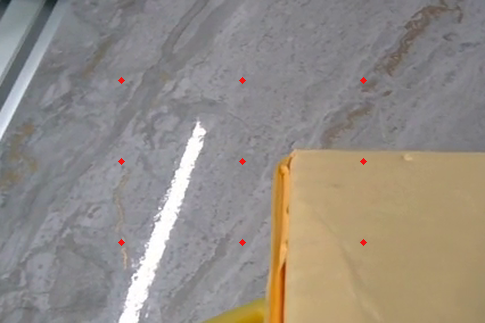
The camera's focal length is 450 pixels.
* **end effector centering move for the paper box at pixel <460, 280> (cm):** 1.9 to the right, 3.5 up
